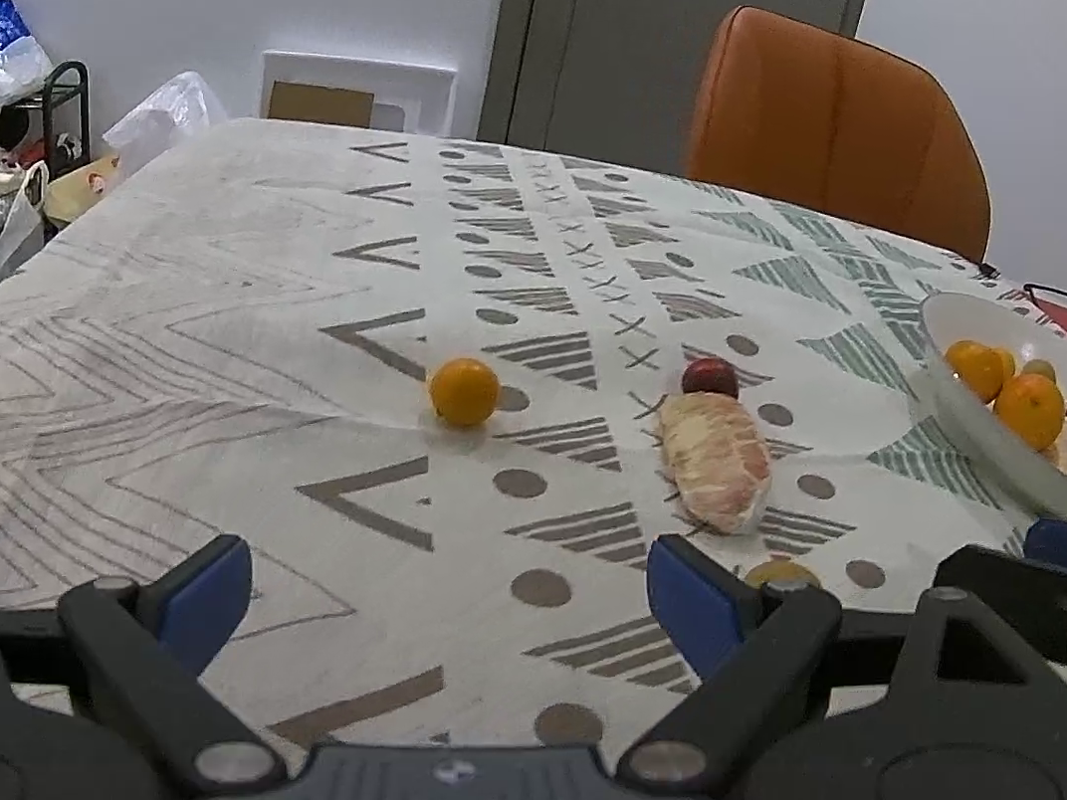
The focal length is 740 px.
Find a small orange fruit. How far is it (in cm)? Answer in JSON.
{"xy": [462, 390], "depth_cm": 26.1}
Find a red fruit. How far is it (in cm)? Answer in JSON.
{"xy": [711, 372], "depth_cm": 29.0}
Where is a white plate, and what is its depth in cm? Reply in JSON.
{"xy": [987, 440], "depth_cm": 27.6}
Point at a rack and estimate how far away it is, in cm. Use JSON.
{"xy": [59, 89], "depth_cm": 153.9}
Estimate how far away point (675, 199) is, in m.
0.51
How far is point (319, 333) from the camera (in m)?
0.29
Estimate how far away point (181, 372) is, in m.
0.26
